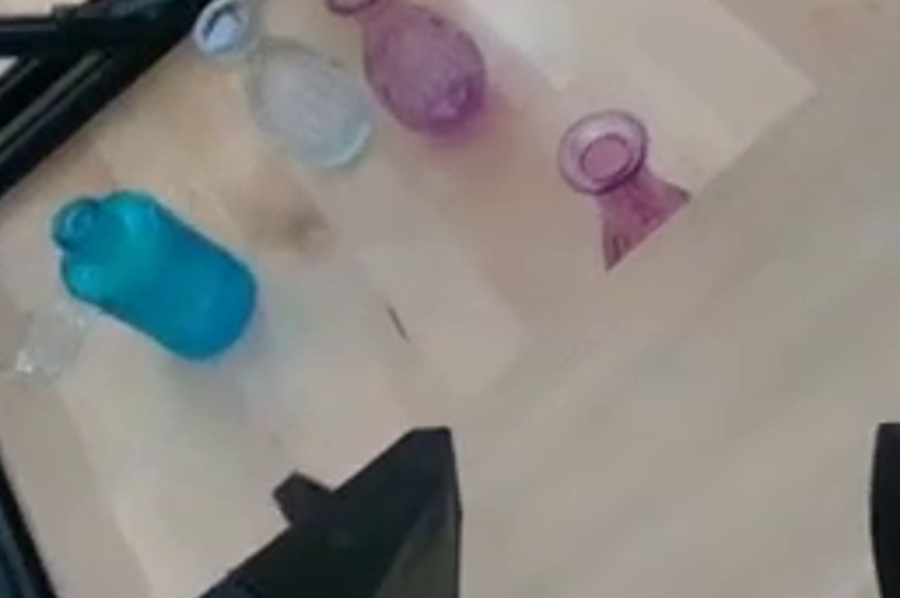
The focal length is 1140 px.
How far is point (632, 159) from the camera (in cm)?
41.0
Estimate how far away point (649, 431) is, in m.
0.362
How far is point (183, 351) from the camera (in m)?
0.614
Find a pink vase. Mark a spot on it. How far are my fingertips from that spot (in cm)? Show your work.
Where the fingertips would meet: at (684, 481), depth: about 10.9 cm
Pink vase: at (418, 50), depth: about 57.9 cm
Forward = object depth - fingertip depth = 57.9 - 10.9 = 47.0 cm
Right of the fingertips: about -9.0 cm
Down from the fingertips: about -13.9 cm
Total distance = sqrt(forward^2 + right^2 + down^2) = sqrt(47.0^2 + (-9.0)^2 + (-13.9)^2) = 49.8 cm
